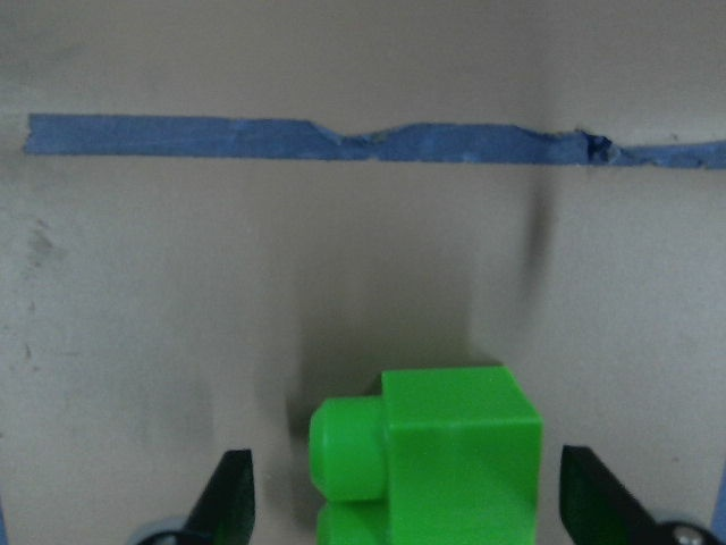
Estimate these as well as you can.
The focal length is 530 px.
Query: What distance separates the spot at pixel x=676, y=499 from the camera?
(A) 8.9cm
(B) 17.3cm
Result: (B) 17.3cm
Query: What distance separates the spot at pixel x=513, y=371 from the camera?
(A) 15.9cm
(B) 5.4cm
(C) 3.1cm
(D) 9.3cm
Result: (A) 15.9cm
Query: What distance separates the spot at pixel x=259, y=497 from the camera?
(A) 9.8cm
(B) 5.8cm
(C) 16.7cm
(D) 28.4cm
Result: (C) 16.7cm
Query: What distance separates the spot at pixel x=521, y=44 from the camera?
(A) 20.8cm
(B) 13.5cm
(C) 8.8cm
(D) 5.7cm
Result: (B) 13.5cm
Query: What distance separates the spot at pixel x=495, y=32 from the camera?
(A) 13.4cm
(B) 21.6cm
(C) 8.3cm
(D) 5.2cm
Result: (A) 13.4cm
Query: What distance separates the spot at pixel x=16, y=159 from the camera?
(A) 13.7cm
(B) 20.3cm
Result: (A) 13.7cm
